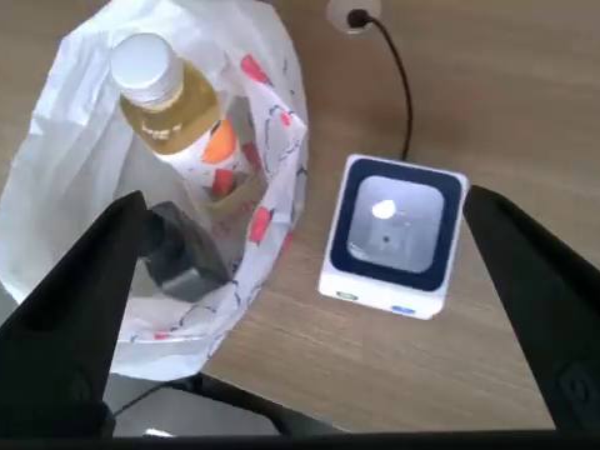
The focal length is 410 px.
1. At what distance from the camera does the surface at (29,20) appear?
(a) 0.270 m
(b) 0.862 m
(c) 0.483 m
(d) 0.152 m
c
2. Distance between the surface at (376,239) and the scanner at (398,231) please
0.017 m
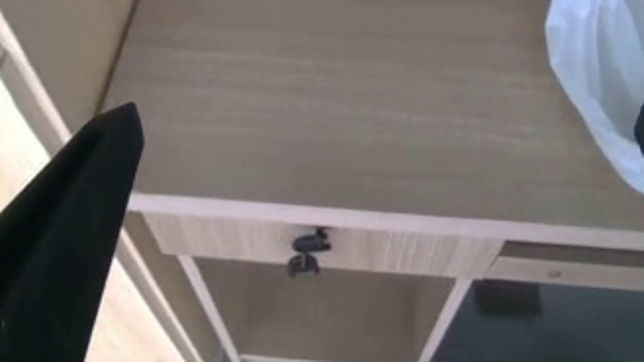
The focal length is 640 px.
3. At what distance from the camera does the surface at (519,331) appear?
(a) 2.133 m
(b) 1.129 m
b
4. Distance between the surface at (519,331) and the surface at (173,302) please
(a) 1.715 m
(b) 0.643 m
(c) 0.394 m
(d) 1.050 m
b
